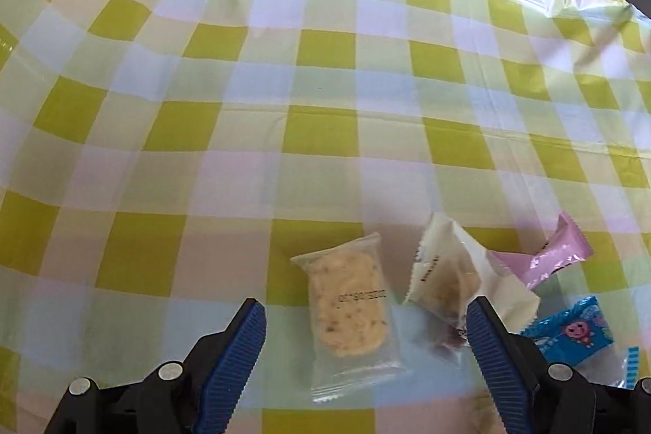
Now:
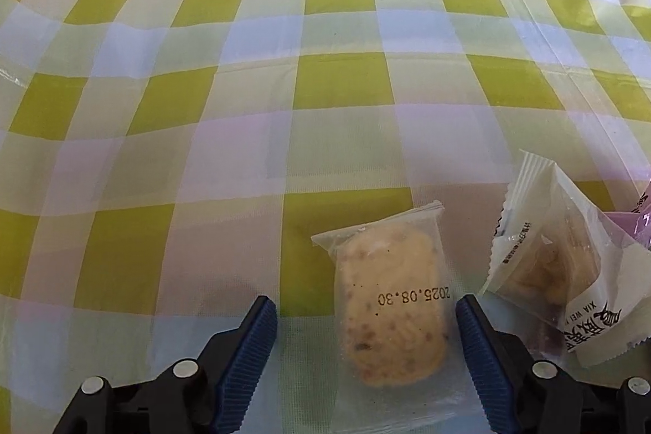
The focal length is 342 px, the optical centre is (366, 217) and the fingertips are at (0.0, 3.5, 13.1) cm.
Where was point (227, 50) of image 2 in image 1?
[230, 88]
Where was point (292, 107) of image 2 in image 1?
[281, 150]
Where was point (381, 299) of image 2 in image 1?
[340, 298]
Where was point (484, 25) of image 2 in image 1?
[443, 90]
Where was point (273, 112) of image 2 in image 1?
[266, 152]
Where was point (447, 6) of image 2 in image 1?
[414, 70]
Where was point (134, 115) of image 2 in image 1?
[149, 134]
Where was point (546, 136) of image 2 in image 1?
[473, 191]
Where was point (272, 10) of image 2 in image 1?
[270, 56]
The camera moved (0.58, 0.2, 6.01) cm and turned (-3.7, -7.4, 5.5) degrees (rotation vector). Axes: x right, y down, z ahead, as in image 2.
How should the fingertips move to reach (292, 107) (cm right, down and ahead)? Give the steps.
In image 1: (281, 150)
Lens distortion: too large to triangulate
Depth by eye: about 18.0 cm
Right of the camera: about -4.1 cm
Down from the camera: about -6.1 cm
From the fingertips = (right, down, depth) - fingertips = (-4.1, -6.1, 18.0) - (0.0, 3.5, 13.1) = (-4.1, -9.6, 4.9) cm
Between the fingers? no
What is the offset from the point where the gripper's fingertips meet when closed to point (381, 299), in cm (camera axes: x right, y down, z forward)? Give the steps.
In image 1: (340, 298)
Lens distortion: small
With the camera's turn undone = (340, 298) rotated by (3.7, 7.4, -5.5) degrees = (391, 275)
Disparity in y = 275 - 299 = -24 px
Pixels from centre = 275 - 217 = 58 px
Depth = (focal length * move down - pixels from centre * move ahead) / disparity = (342 * 0.2 - 58 * 6.01) / (-24) = (68.4 - 348.58) / (-24) = -280.18 / (-24) = 11.7 cm
Right of the camera = (x - centre x) * depth / focal length = (381 - 366) * 11.7 / 342 = 0.5 cm
Down from the camera = (y - centre y) * depth / focal length = (299 - 217) * 11.7 / 342 = 2.8 cm
From the fingertips = (right, down, depth) - fingertips = (0.5, 2.8, 11.7) - (0.0, 3.5, 13.1) = (0.5, -0.7, -1.4) cm
Between the fingers? yes
